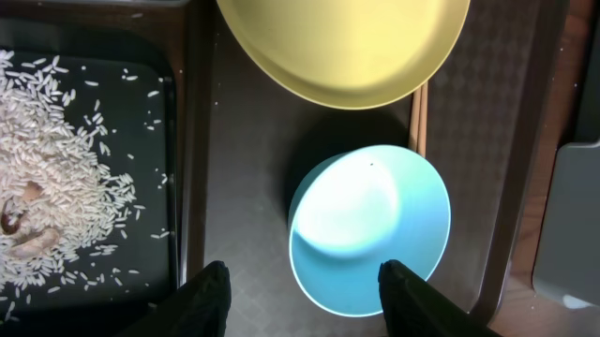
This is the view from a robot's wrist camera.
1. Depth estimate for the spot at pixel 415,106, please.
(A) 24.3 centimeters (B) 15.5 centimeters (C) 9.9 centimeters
(A) 24.3 centimeters
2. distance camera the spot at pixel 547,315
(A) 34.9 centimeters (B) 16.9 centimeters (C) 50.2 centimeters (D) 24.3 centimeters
(A) 34.9 centimeters
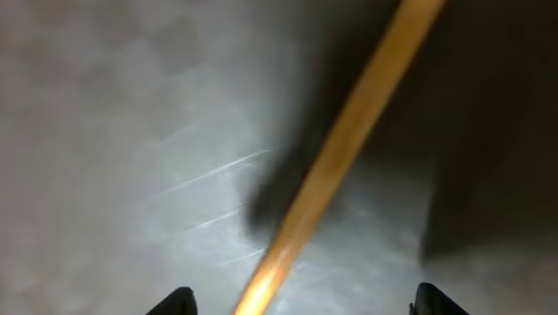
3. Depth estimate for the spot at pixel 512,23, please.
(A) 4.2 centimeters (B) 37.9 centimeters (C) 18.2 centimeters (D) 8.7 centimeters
(D) 8.7 centimeters
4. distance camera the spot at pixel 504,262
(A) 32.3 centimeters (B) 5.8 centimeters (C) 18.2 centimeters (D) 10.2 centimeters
(D) 10.2 centimeters
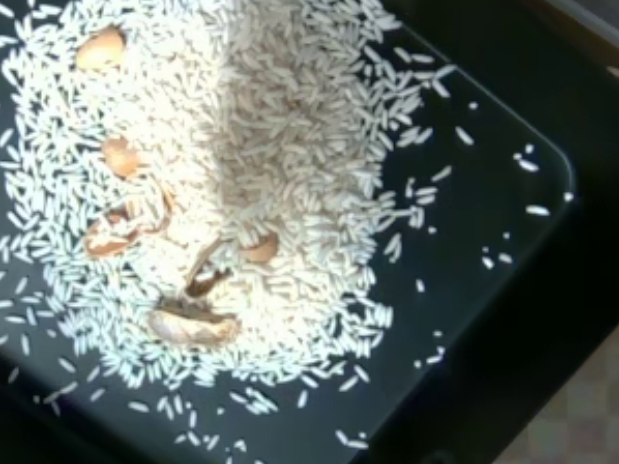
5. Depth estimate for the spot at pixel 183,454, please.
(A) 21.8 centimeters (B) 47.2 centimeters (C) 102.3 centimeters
(A) 21.8 centimeters
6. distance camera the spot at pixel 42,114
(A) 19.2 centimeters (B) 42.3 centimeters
(A) 19.2 centimeters
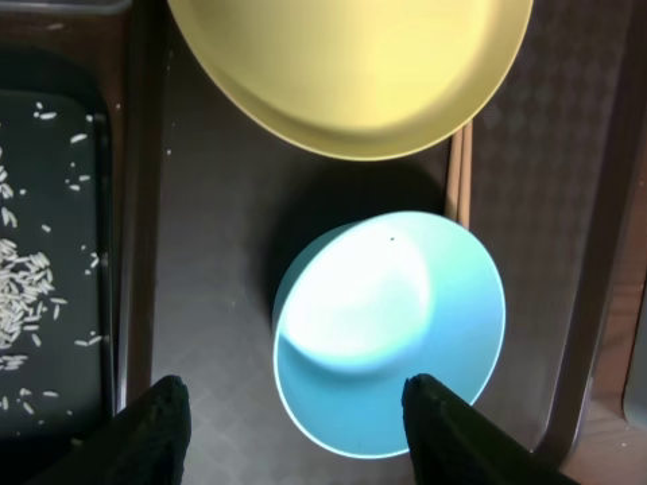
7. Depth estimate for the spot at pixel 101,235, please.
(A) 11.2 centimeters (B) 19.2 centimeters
(B) 19.2 centimeters
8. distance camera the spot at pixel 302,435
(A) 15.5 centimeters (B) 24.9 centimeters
(B) 24.9 centimeters
